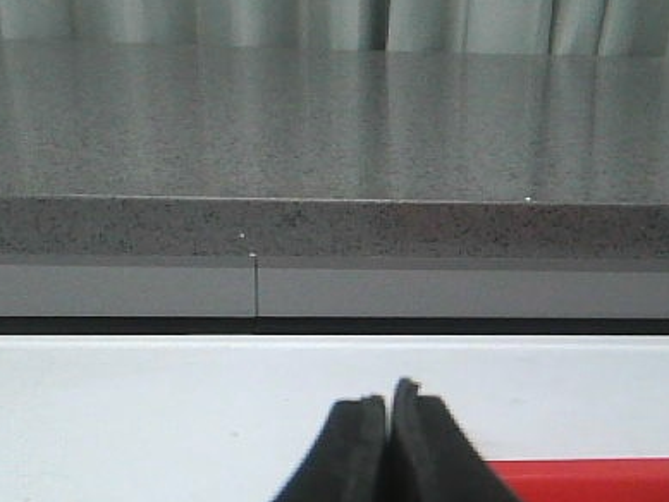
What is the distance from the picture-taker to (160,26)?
3.784ft

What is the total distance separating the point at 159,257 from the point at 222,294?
4.9 cm

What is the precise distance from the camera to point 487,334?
1.925 ft

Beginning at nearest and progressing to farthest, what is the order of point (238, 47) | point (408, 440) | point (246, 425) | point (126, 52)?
point (408, 440)
point (246, 425)
point (126, 52)
point (238, 47)

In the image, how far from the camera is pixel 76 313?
58.1 cm

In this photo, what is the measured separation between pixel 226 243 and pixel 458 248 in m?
0.151

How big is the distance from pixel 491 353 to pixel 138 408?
0.740 ft

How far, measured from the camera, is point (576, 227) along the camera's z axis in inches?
21.38

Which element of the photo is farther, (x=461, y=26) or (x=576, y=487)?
(x=461, y=26)

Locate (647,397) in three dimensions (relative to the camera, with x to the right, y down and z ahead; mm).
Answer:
(190, 89, 503)

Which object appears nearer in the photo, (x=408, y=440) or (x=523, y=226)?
(x=408, y=440)

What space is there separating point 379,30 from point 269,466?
0.877 m

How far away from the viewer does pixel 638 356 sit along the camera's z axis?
0.551 meters

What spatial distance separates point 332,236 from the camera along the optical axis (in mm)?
549

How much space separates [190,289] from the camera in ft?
1.880

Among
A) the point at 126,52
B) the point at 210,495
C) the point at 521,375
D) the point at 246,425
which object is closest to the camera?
the point at 210,495

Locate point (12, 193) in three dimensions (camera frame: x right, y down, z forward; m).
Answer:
(-0.201, -0.036, 0.547)

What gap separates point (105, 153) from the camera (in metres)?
0.635

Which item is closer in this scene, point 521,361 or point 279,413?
point 279,413

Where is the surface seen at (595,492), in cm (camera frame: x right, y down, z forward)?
(12.0, 11.1, 38.1)

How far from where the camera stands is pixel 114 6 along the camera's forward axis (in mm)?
1131

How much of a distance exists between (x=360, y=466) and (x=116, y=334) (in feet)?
1.678

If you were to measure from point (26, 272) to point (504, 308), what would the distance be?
320 millimetres
